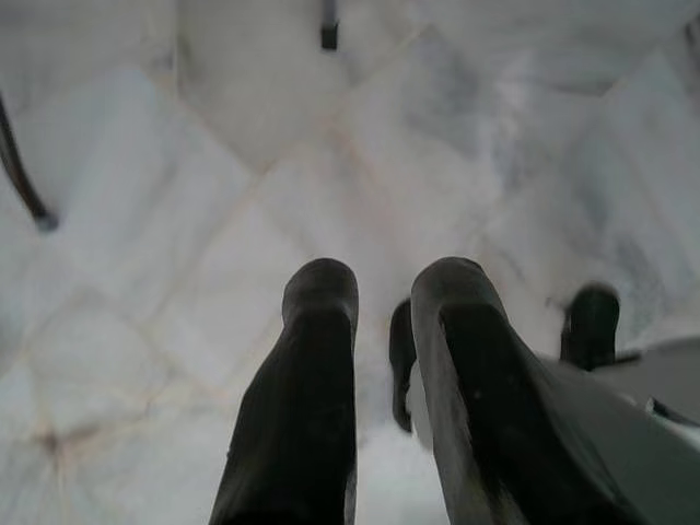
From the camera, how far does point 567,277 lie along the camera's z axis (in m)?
0.630

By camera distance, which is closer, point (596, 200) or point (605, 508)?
point (605, 508)

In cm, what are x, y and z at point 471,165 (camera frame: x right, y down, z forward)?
(16.9, -14.5, 61.8)

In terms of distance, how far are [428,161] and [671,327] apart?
1.421 feet

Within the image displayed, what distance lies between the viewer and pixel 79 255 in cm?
61.0

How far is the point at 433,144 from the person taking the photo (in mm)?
615

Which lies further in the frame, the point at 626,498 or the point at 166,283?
the point at 166,283

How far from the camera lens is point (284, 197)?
24.10 inches

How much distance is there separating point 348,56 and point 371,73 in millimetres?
40

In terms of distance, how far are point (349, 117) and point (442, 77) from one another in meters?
0.143

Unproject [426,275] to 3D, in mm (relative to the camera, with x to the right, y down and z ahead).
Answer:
(18, 2, 105)

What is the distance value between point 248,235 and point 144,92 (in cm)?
24.6

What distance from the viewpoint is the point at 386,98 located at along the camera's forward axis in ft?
1.997

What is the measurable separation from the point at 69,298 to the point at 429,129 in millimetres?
563

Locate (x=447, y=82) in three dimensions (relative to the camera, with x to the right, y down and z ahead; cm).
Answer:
(13.4, -26.1, 61.0)

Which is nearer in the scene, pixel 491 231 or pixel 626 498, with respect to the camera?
pixel 626 498

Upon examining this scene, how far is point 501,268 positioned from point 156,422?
54.4 cm

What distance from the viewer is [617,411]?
0.156 meters

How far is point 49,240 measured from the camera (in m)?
0.608

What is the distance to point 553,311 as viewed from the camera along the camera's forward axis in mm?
632

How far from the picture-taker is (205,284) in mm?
617
